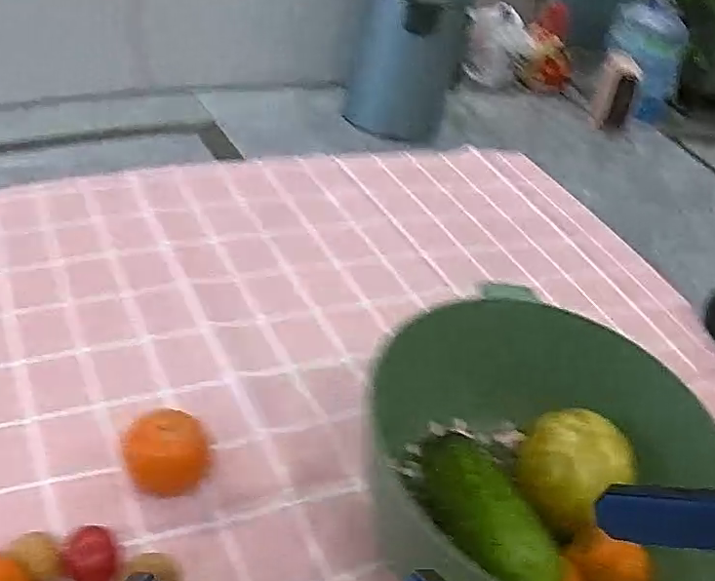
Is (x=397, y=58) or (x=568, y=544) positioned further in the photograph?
(x=397, y=58)

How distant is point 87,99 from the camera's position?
65.12 inches

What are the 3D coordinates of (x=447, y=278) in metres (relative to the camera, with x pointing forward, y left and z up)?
(0.547, -0.067, 0.010)

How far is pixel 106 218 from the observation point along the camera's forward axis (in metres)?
0.526

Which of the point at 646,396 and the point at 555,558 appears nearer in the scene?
the point at 555,558

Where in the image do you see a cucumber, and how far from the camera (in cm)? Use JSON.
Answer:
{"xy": [489, 514], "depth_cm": 28.5}

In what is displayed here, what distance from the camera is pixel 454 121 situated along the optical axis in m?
1.943

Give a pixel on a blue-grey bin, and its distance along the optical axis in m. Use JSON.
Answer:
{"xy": [404, 51], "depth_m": 1.609}

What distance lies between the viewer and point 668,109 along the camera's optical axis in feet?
8.576

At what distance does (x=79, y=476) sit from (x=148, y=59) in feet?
5.023

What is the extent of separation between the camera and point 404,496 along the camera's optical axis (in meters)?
0.271

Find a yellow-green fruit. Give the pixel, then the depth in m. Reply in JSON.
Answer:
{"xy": [577, 457], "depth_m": 0.345}

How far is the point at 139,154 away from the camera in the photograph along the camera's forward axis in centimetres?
147.8

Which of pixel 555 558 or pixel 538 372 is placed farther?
pixel 538 372

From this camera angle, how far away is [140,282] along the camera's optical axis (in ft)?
1.554

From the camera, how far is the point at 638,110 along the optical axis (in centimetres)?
236.1

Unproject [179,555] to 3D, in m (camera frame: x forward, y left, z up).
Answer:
(0.316, 0.082, -0.123)

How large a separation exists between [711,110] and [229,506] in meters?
3.123

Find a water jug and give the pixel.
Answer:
(650, 51)

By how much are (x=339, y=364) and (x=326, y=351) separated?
0.043 feet

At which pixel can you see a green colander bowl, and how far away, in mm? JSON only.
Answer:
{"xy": [485, 368], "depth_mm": 407}

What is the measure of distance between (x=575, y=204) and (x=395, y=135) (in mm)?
1073
